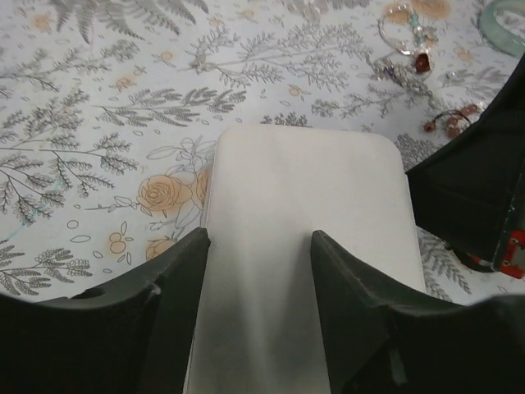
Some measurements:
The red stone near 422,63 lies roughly 233 mm from the fingertips.
